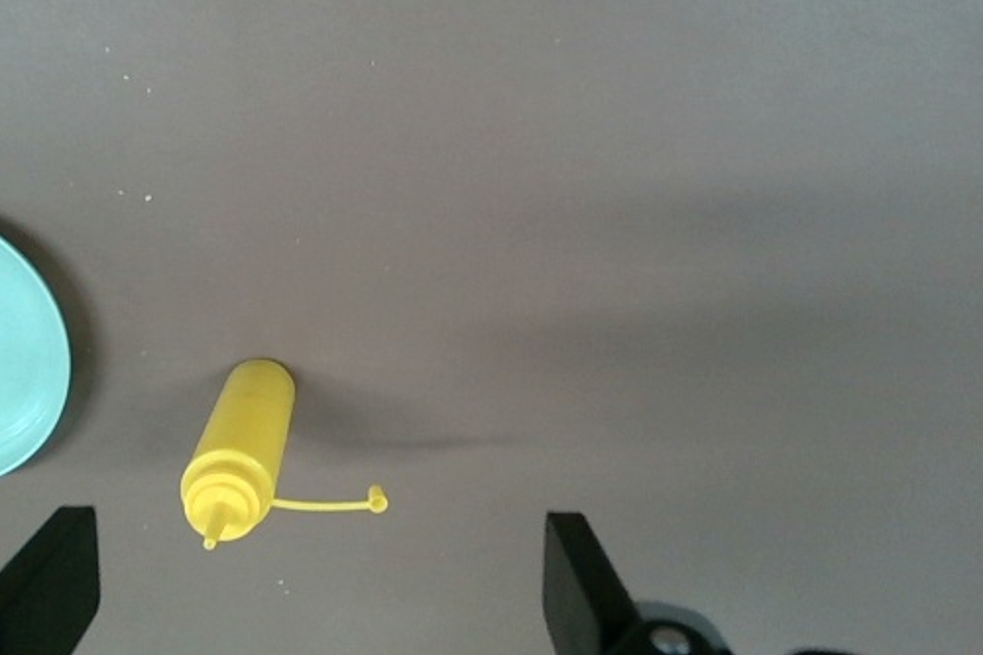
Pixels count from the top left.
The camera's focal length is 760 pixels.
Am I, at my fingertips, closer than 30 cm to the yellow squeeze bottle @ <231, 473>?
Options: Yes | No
Yes
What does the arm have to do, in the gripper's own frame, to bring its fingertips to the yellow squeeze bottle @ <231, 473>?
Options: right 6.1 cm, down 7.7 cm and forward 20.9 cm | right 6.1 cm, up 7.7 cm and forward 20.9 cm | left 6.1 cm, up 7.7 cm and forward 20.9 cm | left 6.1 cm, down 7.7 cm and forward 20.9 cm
left 6.1 cm, down 7.7 cm and forward 20.9 cm
